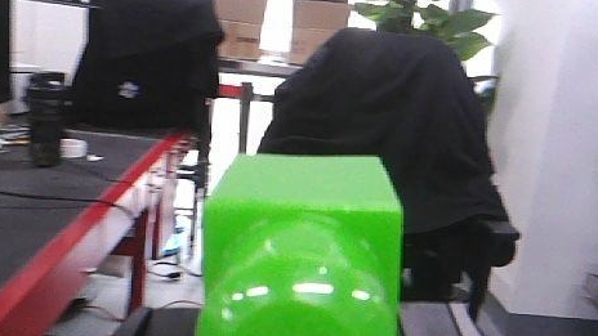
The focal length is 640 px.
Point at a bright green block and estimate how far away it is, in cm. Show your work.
Position in the image: (298, 323)
Endpoints: (199, 327), (396, 333)
Apparent size = √((396 − 199)² + (333 − 327)²) = 197 px
Actual size ≈ 2.7 cm
Distance = focal length × actual size ÷ apparent size = 640 × 2.7 ÷ 197 = 8.8 cm
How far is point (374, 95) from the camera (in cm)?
171.3
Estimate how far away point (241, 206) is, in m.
0.101
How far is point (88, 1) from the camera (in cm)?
177.7
